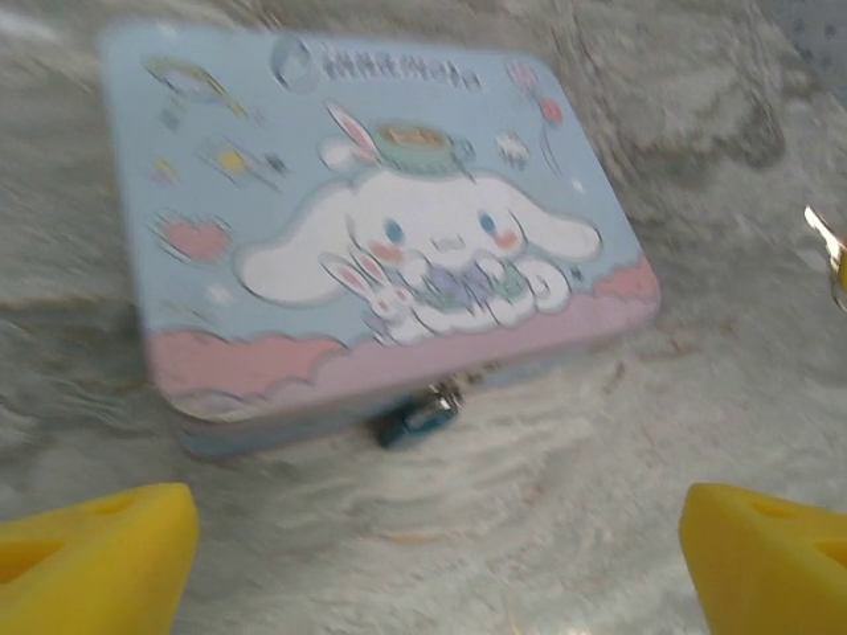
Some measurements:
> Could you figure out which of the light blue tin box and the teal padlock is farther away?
The teal padlock
